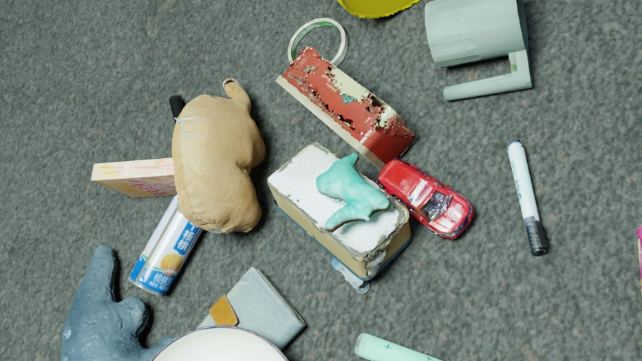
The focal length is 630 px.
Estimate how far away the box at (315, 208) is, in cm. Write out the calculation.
Edges: (287, 161), (397, 255)
Physical size ≈ 16.7 cm
Size in pixels = √((397 − 287)² + (255 − 161)²) = 145 px
Distance = focal length × physical size ÷ size in pixels = 630 × 16.7 ÷ 145 = 72.6 cm
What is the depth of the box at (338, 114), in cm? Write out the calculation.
Edges: (294, 58), (405, 152)
Physical size ≈ 17.5 cm
Size in pixels = √((405 − 294)² + (152 − 58)²) = 145 px
Distance = focal length × physical size ÷ size in pixels = 630 × 17.5 ÷ 145 = 76.0 cm
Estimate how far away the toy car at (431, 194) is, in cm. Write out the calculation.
Edges: (383, 167), (467, 227)
Physical size ≈ 11.6 cm
Size in pixels = √((467 − 383)² + (227 − 167)²) = 103 px
Distance = focal length × physical size ÷ size in pixels = 630 × 11.6 ÷ 103 = 71.0 cm
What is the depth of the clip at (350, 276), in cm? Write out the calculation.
Edges: (330, 263), (367, 291)
Physical size ≈ 5.4 cm
Size in pixels = √((367 − 330)² + (291 − 263)²) = 46 px
Distance = focal length × physical size ÷ size in pixels = 630 × 5.4 ÷ 46 = 74.0 cm
